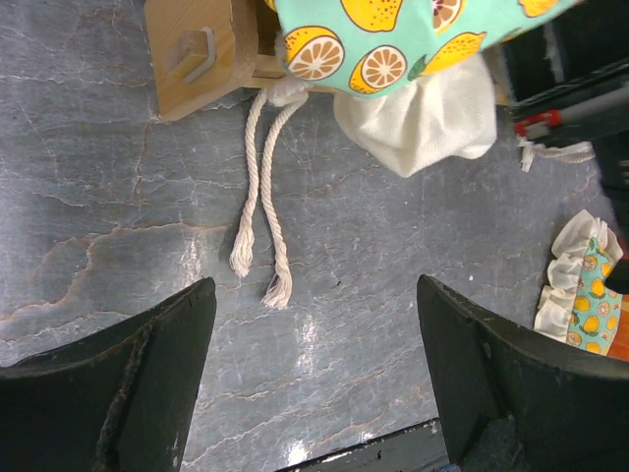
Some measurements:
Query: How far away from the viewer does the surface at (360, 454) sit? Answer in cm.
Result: Roughly 34.2 centimeters.
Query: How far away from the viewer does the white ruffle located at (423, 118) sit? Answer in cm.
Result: Roughly 15.4 centimeters.
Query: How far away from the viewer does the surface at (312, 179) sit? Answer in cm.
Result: Roughly 28.7 centimeters.
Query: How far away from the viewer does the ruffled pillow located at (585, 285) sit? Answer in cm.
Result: Roughly 49.9 centimeters.
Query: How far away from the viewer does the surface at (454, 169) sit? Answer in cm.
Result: Roughly 38.7 centimeters.
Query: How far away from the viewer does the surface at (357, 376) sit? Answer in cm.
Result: Roughly 33.3 centimeters.
